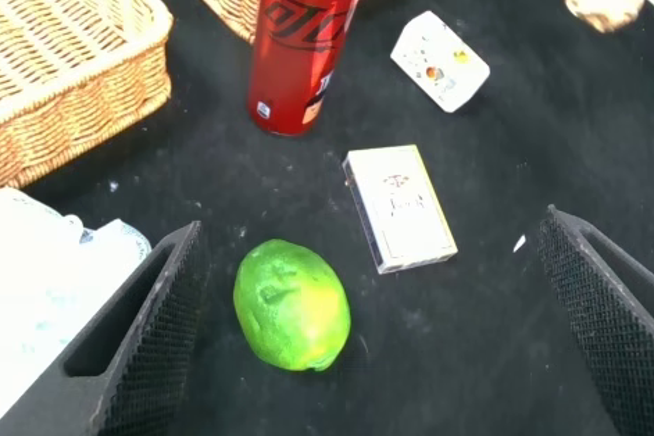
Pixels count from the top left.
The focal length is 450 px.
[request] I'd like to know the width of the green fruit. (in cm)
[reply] 6
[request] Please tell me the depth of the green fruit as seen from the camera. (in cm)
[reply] 24
